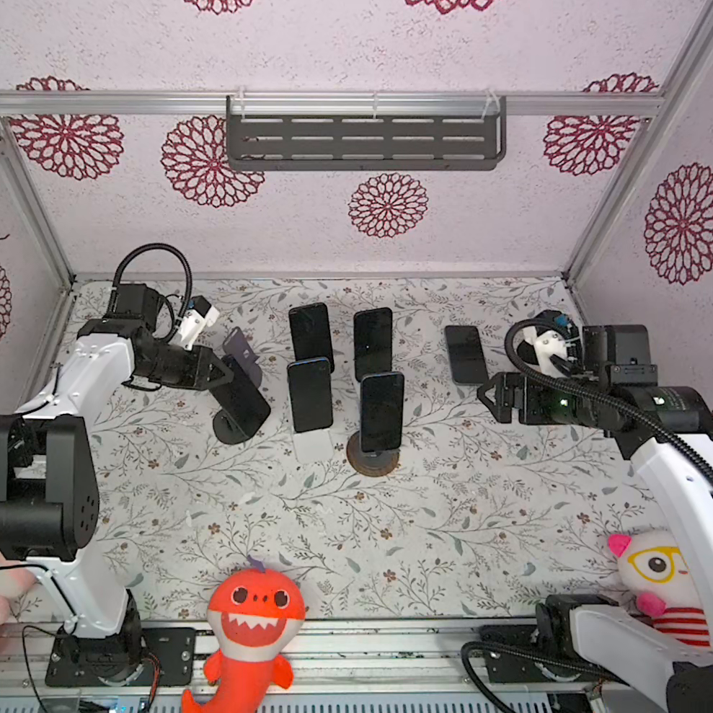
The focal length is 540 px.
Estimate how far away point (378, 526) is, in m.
0.878
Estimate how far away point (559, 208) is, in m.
1.149
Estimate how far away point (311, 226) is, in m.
1.186
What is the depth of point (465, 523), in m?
0.883
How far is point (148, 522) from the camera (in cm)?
88.4
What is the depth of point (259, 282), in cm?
123.5
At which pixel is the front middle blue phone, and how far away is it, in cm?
(310, 381), 88.0 cm
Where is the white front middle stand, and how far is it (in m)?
(314, 447), 0.958 m
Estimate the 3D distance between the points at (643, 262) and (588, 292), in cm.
22.1
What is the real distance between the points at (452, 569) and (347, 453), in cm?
24.6
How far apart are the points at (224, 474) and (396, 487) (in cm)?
29.7
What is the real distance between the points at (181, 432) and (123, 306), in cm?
32.0
